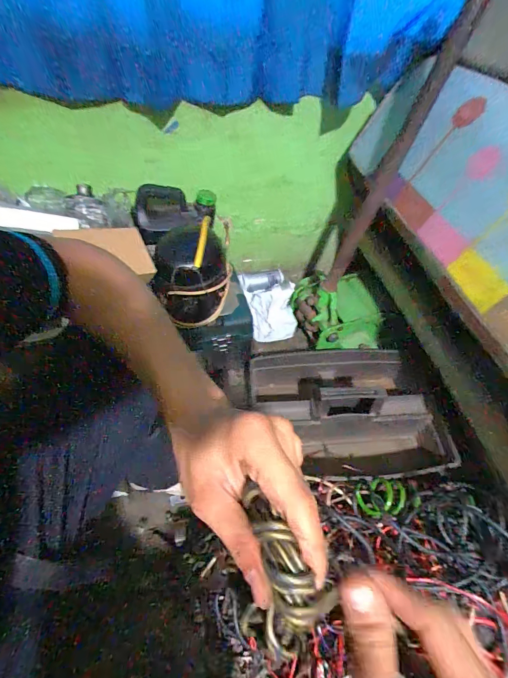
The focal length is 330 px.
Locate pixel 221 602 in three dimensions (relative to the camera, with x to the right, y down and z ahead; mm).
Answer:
(-57, 463, 580)

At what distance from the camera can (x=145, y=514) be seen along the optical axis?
2.149ft

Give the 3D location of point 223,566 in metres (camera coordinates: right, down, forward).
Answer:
(-0.055, 0.411, 0.597)

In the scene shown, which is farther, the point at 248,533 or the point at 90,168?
the point at 90,168

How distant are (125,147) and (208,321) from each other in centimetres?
46.5

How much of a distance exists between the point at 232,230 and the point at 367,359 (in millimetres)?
530

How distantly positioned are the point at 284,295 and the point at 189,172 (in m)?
0.399

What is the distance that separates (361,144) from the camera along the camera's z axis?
758 mm

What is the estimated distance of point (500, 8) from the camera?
473 mm

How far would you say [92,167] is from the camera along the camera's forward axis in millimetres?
811

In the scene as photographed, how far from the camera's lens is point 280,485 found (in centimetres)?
16.4

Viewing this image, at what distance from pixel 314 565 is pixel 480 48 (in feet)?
2.461

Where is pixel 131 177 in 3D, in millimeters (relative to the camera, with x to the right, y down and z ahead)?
(-311, -411, 840)

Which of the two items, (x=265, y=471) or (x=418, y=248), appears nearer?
(x=265, y=471)

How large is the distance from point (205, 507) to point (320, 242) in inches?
36.11

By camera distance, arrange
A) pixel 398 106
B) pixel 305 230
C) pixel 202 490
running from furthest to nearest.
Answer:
pixel 305 230, pixel 398 106, pixel 202 490

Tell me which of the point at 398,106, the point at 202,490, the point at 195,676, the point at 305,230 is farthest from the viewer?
the point at 305,230

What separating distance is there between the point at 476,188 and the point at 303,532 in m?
0.691

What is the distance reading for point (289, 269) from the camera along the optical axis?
106.7 centimetres

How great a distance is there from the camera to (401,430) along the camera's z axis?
0.760 meters

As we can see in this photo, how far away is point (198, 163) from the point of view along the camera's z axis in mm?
817

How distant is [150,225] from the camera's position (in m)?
0.780

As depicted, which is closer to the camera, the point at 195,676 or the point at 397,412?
the point at 195,676
